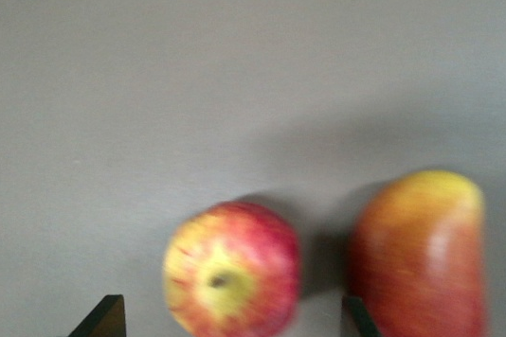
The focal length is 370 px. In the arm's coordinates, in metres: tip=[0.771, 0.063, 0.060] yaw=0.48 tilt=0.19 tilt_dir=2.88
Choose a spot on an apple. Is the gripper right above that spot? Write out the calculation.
Apple: at (232, 256)
Spot straight below the gripper: (232, 316)
Error right in the picture ≈ 0.000 m
Error up in the picture ≈ 0.027 m
Picture right, in the arm's axes = (cos(yaw), sin(yaw)) = (cos(0.48), sin(0.48)) = (0.887, 0.462)
Picture up, in the arm's axes = (-sin(yaw), cos(yaw)) = (-0.462, 0.887)
Move = error right × picture right + error up × picture up = 0.000 × (0.887, 0.462) + 0.027 × (-0.462, 0.887) = (-0.012, 0.024) m
Target = tip + move = (0.771, 0.063) + (-0.012, 0.024) = (0.759, 0.087) m
Length of the move = √((-0.012)² + 0.024²) = 0.027 m
Lined up (within 0.02 m)? 0.027 ≥ 0.02, so no
